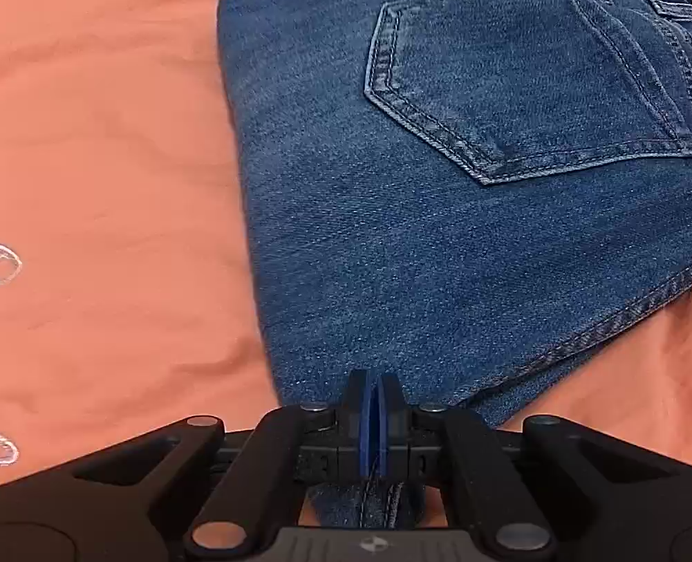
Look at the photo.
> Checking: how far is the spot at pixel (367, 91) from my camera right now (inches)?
8.0 in.
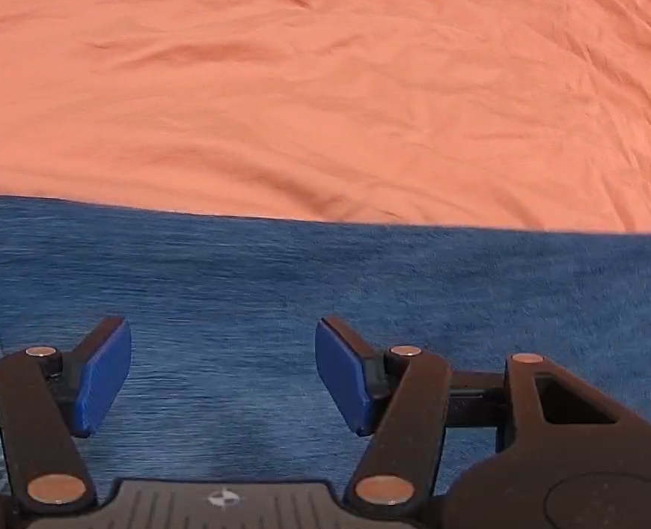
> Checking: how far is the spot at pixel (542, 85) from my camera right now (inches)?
20.3 in.
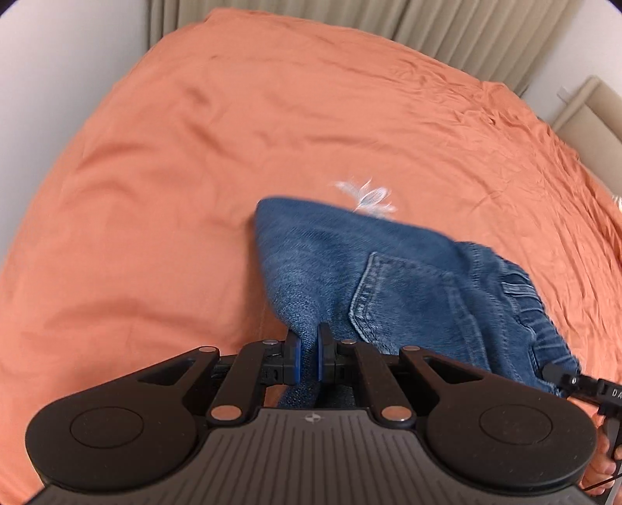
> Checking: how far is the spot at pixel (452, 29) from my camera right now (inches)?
47.4 in.
